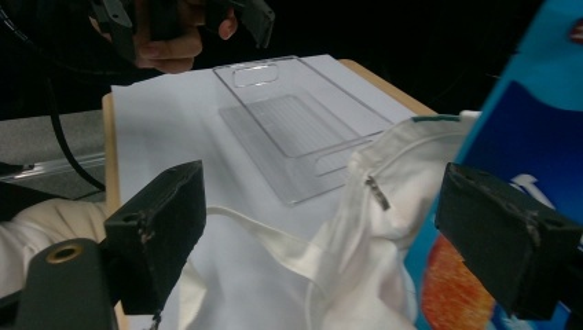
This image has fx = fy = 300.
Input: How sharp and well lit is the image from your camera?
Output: The image is somewhat soft and grainy, with a dim, dark background and a moderately lit table.
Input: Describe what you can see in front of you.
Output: A clear plastic container with cut-out handles sits on a white-covered table with a wooden edge. Nearer to you are a cream-coloured fabric item with a zip and, on the right, a bright blue package with an orange picture on it. A hand holding a dark device shows at the top left, and your black gripper jaws are at both sides.
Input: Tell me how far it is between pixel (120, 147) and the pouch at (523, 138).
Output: approximately 18.3 inches
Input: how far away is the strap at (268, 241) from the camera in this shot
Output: approximately 8.4 inches
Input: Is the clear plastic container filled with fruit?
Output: No, it looks empty.
